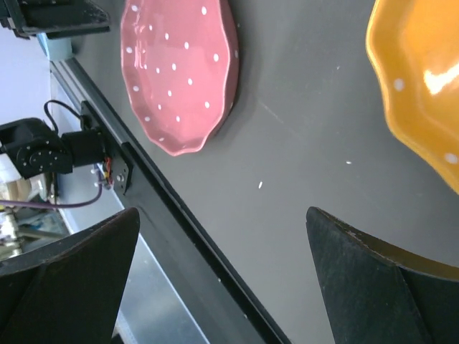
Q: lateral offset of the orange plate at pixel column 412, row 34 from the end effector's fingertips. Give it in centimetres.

Maybe 10.2 centimetres right.

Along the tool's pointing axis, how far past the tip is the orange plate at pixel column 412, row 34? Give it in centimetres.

7.3 centimetres.

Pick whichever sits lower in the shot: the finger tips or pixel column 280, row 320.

Pixel column 280, row 320 is lower in the shot.

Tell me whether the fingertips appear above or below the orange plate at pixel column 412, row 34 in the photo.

In the photo, the fingertips are below the orange plate at pixel column 412, row 34.

